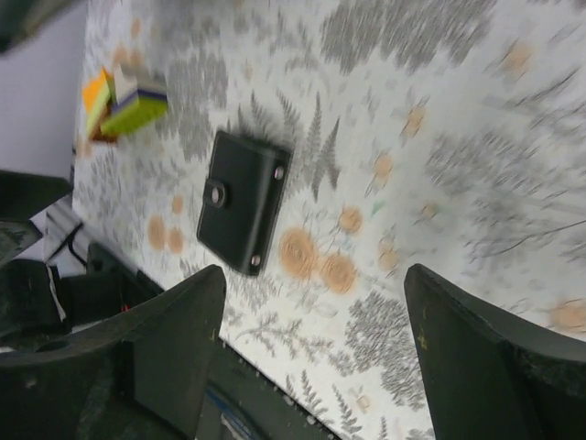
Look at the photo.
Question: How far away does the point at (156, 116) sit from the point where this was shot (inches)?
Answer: 17 in.

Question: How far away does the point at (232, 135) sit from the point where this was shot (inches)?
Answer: 13 in.

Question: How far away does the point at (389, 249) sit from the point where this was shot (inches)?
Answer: 10 in.

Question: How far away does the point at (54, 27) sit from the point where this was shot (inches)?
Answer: 24 in.

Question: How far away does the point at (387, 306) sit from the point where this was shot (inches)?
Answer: 10 in.

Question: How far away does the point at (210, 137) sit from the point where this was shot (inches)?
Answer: 15 in.

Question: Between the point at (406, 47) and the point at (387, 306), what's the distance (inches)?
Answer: 6 in.

